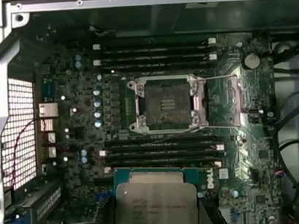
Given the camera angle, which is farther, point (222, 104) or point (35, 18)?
point (222, 104)

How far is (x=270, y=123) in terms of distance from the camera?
38.4cm

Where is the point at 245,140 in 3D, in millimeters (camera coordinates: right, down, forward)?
(126, 37, 385)

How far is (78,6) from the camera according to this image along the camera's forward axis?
22.7cm

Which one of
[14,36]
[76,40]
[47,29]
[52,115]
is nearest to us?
[14,36]

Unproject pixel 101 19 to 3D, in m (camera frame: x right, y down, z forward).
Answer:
(-0.051, -0.098, 0.297)

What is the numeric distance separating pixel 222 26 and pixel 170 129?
5.73 inches

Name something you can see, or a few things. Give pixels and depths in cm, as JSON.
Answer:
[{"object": "cpu", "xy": [157, 219], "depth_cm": 15.5}]

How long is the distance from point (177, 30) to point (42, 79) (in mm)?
184

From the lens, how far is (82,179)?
1.252ft

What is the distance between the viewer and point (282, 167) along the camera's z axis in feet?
1.265

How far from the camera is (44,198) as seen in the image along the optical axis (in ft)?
1.018

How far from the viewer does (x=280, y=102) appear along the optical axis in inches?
15.73

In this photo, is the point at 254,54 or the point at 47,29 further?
the point at 254,54

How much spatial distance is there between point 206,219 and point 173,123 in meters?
0.248

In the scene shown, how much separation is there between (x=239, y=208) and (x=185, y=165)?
0.092 metres

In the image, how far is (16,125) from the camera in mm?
278

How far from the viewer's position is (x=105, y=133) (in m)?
0.381
